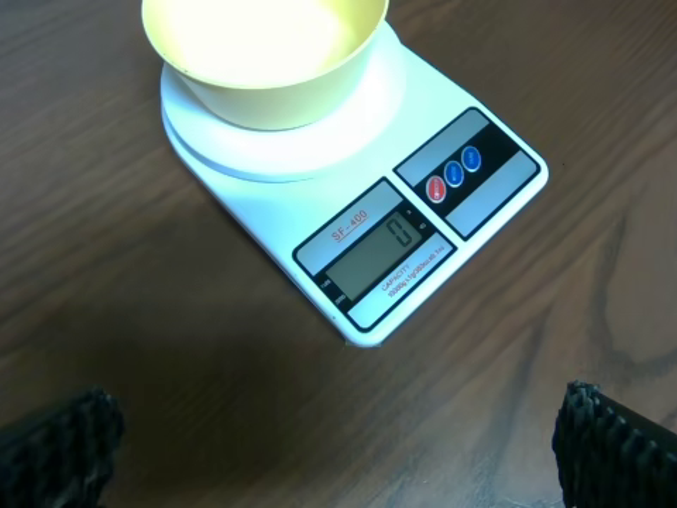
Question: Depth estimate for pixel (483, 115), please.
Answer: Approximately 266 mm.

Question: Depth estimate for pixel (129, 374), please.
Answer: Approximately 228 mm.

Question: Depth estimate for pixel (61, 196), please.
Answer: Approximately 272 mm.

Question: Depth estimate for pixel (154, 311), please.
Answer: Approximately 241 mm.

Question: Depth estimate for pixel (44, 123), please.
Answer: Approximately 296 mm.

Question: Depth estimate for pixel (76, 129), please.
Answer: Approximately 294 mm.

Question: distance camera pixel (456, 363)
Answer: Its depth is about 227 mm.

